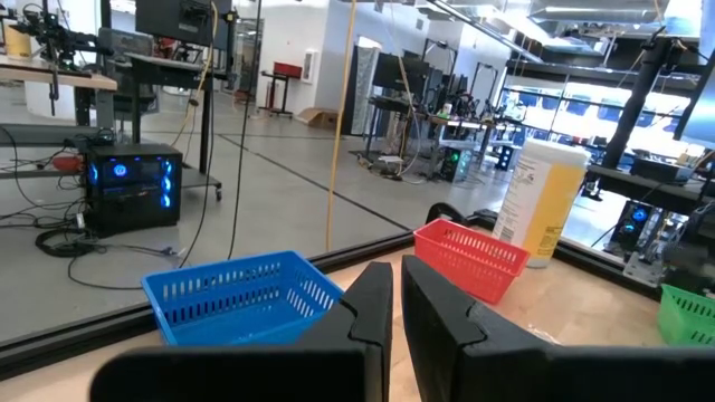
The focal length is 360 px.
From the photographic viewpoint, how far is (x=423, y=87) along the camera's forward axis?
13.164 feet

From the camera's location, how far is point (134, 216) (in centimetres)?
234.3

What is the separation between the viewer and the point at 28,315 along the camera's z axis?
1451 millimetres

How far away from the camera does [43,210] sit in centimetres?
229.6

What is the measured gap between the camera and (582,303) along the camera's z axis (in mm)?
536

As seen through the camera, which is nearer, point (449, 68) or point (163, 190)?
point (163, 190)

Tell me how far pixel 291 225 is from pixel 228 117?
120.58 inches

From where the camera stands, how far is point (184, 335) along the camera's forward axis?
32.2 cm

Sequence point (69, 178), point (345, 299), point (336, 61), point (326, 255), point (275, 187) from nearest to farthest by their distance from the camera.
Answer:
point (345, 299) → point (326, 255) → point (69, 178) → point (275, 187) → point (336, 61)

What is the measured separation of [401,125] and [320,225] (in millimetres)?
2423

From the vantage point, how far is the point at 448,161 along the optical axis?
4673 mm

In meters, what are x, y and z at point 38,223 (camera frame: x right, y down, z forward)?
(-1.904, 0.114, 2.116)

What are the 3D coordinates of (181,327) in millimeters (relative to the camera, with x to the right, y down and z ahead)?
(-163, 112, 328)

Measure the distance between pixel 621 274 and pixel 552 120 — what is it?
4.46m

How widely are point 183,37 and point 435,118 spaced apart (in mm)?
2635

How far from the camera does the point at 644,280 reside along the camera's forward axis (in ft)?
2.04

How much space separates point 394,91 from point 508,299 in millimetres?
3954

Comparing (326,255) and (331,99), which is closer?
(326,255)

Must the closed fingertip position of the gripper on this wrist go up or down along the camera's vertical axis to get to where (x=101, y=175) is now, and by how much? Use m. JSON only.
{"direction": "up", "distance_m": 0.192}

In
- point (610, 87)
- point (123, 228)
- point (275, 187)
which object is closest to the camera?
point (123, 228)

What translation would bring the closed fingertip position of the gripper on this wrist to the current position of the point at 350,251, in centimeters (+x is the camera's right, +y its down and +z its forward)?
(-2.5, 4.9, 41.2)

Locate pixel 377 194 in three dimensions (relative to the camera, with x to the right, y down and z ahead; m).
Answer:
(0.164, -0.096, 3.586)

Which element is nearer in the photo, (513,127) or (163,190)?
(163,190)

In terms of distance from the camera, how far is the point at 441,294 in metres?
0.08

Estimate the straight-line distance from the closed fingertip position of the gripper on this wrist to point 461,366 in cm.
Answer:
5.1

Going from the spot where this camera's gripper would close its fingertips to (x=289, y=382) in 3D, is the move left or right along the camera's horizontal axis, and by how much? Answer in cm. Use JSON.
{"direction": "left", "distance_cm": 1.7}

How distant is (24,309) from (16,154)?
5.190ft
